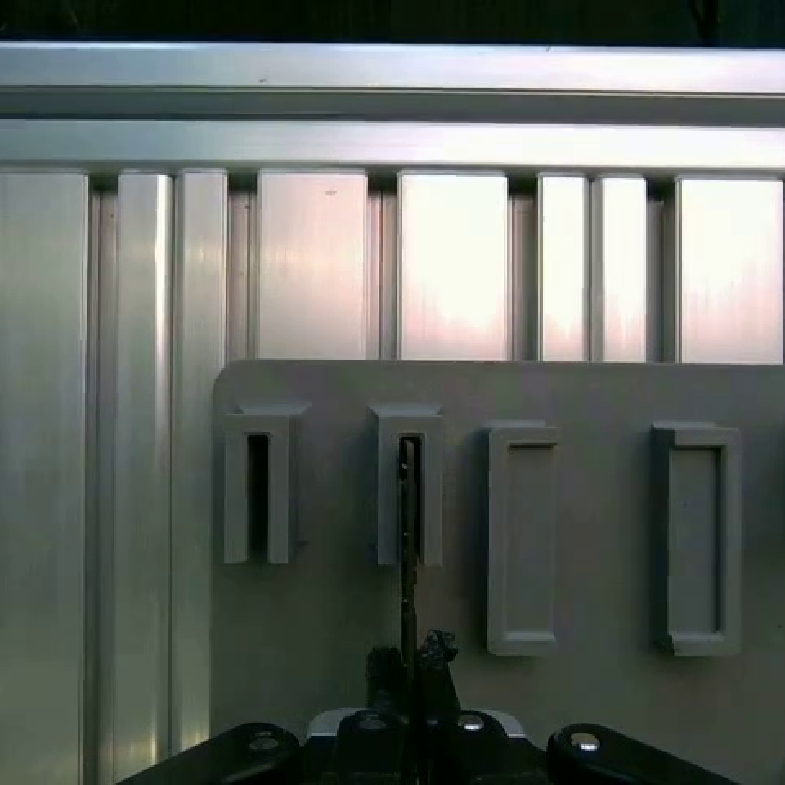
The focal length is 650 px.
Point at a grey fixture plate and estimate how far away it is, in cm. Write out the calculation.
Pixel: (653, 573)
Edges: (549, 731), (553, 363)
Size in pixels = sqrt((553 - 549)^2 + (731 - 363)^2) = 368 px
Real size: about 10.0 cm
Distance = focal length * real size / size in pixels = 650 * 10.0 / 368 = 17.7 cm
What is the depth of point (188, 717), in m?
0.181
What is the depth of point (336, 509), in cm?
17.5
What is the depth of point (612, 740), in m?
0.108
